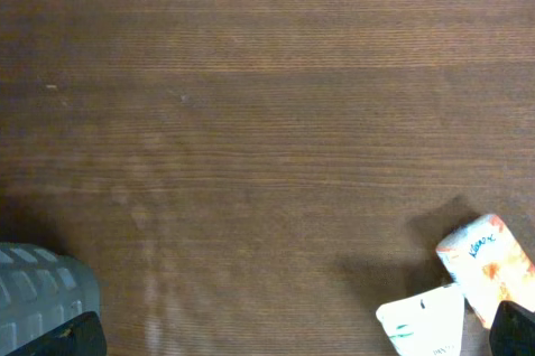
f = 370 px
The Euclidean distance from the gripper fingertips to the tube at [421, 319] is 20.2 cm.
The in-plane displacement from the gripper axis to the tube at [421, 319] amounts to 9.7 cm to the right and 12.1 cm down.
